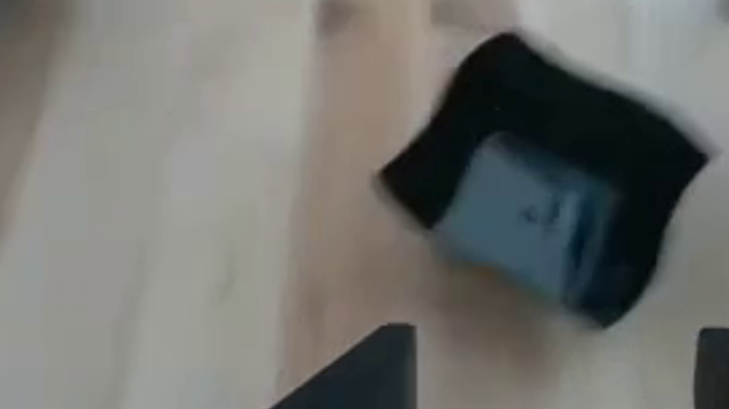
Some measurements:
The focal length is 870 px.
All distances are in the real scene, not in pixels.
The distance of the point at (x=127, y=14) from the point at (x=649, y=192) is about 20.1 cm.
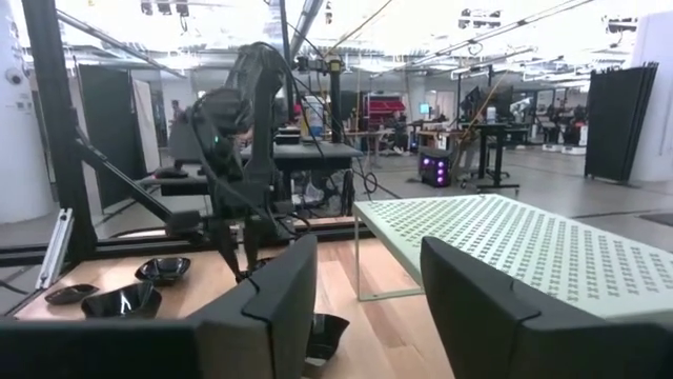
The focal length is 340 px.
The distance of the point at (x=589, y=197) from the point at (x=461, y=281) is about 455.2 cm.
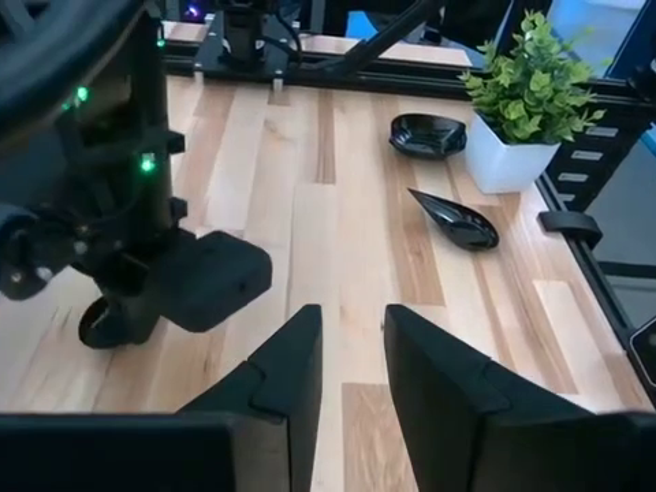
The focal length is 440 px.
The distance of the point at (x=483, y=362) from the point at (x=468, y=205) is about 41.9 cm.
